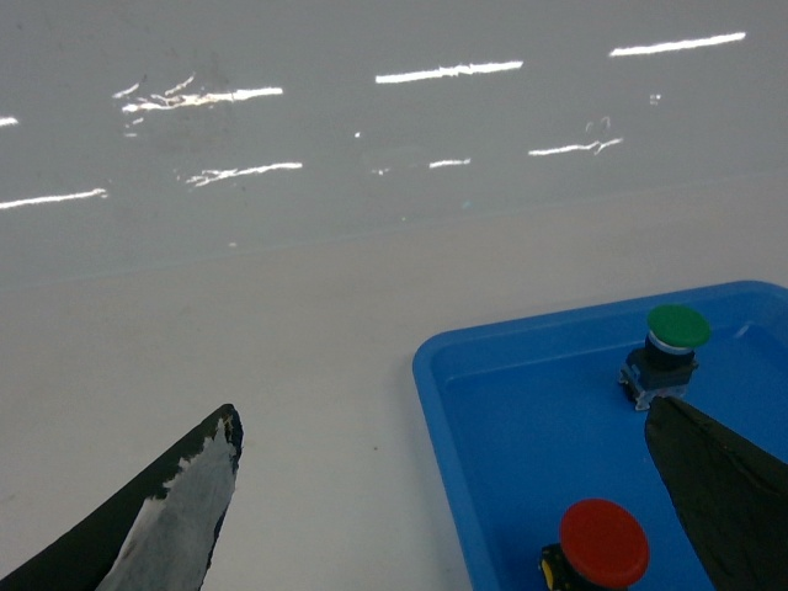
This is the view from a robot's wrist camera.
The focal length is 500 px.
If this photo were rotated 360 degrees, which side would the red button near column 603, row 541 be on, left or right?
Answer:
right
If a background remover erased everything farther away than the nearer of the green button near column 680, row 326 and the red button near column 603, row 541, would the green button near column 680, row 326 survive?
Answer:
no
